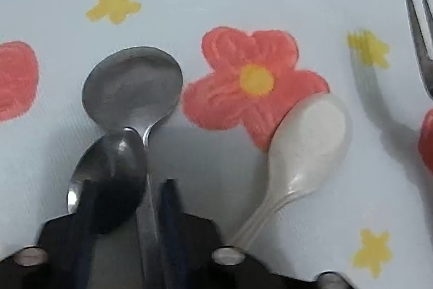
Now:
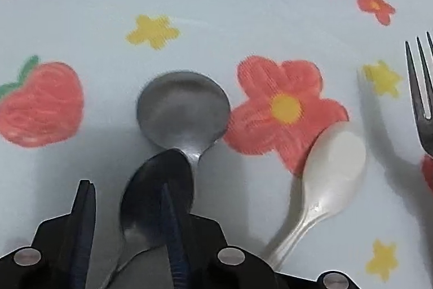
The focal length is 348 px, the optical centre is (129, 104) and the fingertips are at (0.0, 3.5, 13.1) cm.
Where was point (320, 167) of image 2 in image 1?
[293, 142]
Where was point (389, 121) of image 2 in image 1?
[377, 92]
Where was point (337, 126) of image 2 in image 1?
[315, 98]
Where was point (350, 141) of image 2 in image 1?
[328, 113]
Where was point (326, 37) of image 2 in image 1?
[304, 7]
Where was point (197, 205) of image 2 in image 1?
[151, 184]
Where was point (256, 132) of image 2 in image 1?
[221, 106]
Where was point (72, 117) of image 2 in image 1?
[26, 94]
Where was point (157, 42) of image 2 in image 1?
[117, 16]
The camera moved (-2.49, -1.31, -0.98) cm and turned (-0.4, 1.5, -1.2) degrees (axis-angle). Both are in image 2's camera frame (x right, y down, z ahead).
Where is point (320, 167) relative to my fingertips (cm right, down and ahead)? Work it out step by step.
In image 1: (293, 142)
Lens distortion: too large to triangulate
Estimated depth ≈ 13.5 cm
Right of the camera ≈ 8.4 cm
Down from the camera ≈ 2.8 cm
Offset = (right, down, depth) - fingertips = (8.4, 2.8, 13.5) - (0.0, 3.5, 13.1) = (8.4, -0.7, 0.4) cm
Would closing now pinch that exact spot? no
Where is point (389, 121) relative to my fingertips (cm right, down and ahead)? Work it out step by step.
In image 1: (377, 92)
Lens distortion: too large to triangulate
Estimated depth ≈ 15.5 cm
Right of the camera ≈ 14.6 cm
Down from the camera ≈ 0.9 cm
Offset = (right, down, depth) - fingertips = (14.6, 0.9, 15.5) - (0.0, 3.5, 13.1) = (14.6, -2.6, 2.4) cm
Would closing now pinch that exact spot? no
